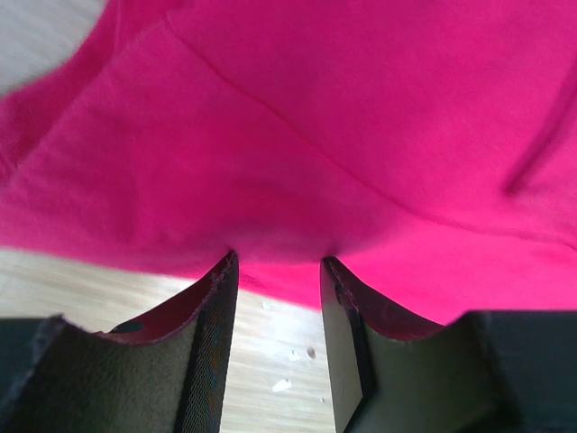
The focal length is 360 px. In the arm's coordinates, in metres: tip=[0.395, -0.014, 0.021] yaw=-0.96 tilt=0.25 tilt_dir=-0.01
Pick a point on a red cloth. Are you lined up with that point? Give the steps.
Red cloth: at (393, 137)
Where the gripper would land: (279, 251)
Error right in the picture ≈ 0.040 m
Error up in the picture ≈ 0.052 m
Picture right, in the arm's axes = (cos(yaw), sin(yaw)) = (cos(-0.96), sin(-0.96)) = (0.574, -0.819)
Picture up, in the arm's axes = (-sin(yaw), cos(yaw)) = (0.819, 0.574)
Move = error right × picture right + error up × picture up = 0.040 × (0.574, -0.819) + 0.052 × (0.819, 0.574) = (0.066, -0.003) m
Target = tip + move = (0.395, -0.014) + (0.066, -0.003) = (0.461, -0.017) m
Length of the move = √(0.066² + (-0.003)²) = 0.066 m
Lined up (within 0.02 m)? 0.066 ≥ 0.02, so no
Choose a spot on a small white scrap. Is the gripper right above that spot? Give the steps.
Small white scrap: at (283, 383)
Where the gripper would land: (279, 251)
Error right in the picture ≈ 0.003 m
Error up in the picture ≈ -0.137 m
Picture right, in the arm's axes = (cos(yaw), sin(yaw)) = (cos(-0.96), sin(-0.96)) = (0.574, -0.819)
Picture up, in the arm's axes = (-sin(yaw), cos(yaw)) = (0.819, 0.574)
Move = error right × picture right + error up × picture up = 0.003 × (0.574, -0.819) + (-0.137) × (0.819, 0.574) = (-0.110, -0.081) m
Target = tip + move = (0.395, -0.014) + (-0.110, -0.081) = (0.285, -0.095) m
Length of the move = √((-0.110)² + (-0.081)²) = 0.137 m
Lined up (within 0.02 m)? 0.137 ≥ 0.02, so no
